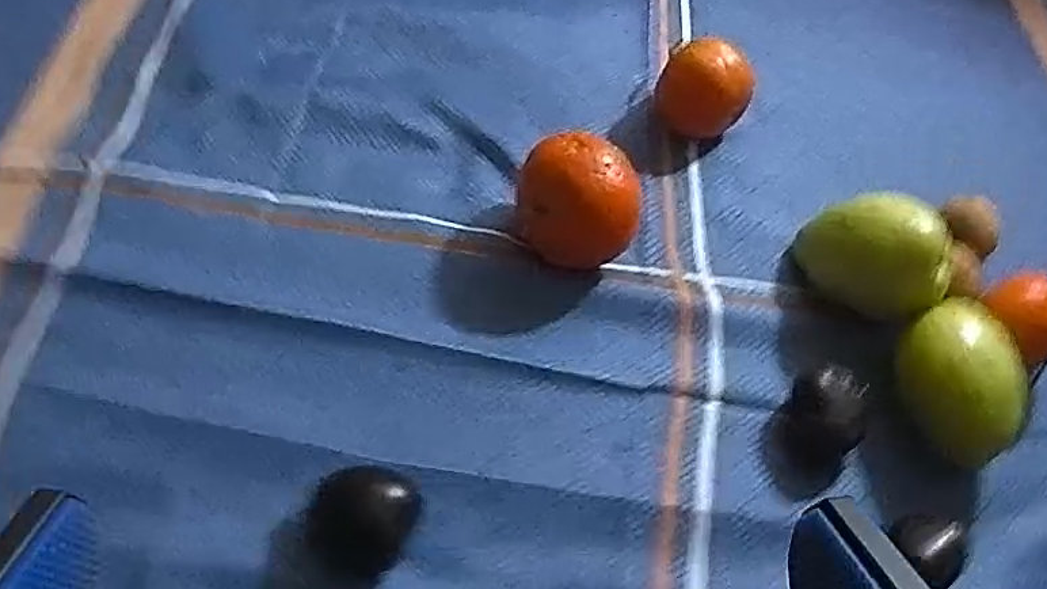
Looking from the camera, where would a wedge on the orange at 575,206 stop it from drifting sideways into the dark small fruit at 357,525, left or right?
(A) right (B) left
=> (B)
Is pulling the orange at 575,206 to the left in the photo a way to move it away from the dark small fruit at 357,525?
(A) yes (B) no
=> (B)
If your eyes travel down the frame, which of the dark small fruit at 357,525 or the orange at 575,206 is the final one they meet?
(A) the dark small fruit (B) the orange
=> (A)
